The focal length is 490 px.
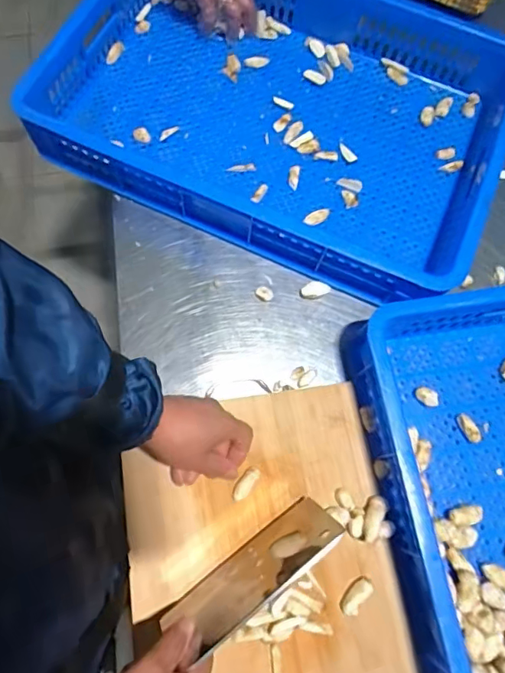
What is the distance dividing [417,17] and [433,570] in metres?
0.694

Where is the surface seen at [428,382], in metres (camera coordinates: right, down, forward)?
(0.212, 0.055, 0.612)

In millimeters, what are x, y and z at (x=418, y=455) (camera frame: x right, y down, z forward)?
(184, 131, 568)

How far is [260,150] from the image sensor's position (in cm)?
69.1

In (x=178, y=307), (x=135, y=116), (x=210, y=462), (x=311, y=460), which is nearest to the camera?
(x=210, y=462)

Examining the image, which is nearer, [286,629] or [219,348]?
[286,629]

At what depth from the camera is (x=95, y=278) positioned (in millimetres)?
1420

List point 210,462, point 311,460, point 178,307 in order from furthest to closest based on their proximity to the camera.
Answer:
point 178,307 > point 311,460 > point 210,462

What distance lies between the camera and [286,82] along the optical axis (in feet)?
2.373

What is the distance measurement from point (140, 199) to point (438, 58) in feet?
1.596

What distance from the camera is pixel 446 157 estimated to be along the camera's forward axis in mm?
697

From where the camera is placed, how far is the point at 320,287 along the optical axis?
641 millimetres

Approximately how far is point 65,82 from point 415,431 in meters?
0.651

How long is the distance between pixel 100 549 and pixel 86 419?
0.352 feet

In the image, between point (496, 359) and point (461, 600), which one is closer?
point (461, 600)

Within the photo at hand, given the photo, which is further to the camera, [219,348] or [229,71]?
[229,71]

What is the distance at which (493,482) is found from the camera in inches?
23.00

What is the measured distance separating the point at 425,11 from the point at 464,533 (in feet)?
2.220

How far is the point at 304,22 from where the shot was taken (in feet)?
2.413

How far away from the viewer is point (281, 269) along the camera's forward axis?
0.653 m

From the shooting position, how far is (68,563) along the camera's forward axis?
0.351 m

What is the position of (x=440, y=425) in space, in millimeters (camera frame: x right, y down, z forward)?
(221, 104, 601)

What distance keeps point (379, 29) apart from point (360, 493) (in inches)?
25.32
